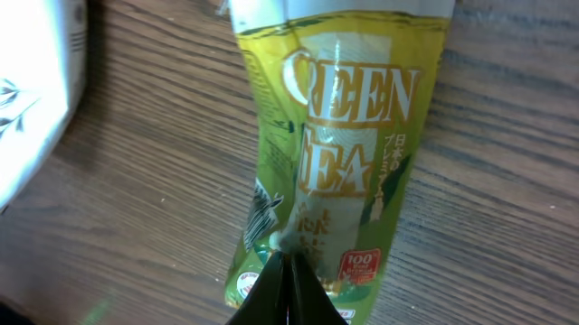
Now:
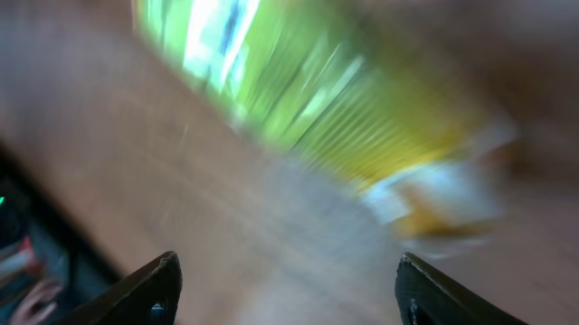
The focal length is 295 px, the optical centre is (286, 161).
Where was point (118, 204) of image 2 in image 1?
out of view
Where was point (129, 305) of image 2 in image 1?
on the gripper
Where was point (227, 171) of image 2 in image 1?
hidden
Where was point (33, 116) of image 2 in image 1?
[39, 272]
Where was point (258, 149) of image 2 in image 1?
hidden
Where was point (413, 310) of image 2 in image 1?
on the gripper
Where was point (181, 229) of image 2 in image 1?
out of view
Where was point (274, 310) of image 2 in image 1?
out of view
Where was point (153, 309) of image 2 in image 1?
on the gripper
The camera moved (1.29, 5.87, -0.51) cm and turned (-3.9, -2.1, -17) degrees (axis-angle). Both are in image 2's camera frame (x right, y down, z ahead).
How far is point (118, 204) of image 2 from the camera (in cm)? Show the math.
Match in image 1: out of view, so can't triangulate
Estimated depth: about 26.1 cm
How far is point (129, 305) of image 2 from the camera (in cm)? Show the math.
Match in image 1: it moves with the camera, so can't triangulate
Estimated depth: about 6.6 cm
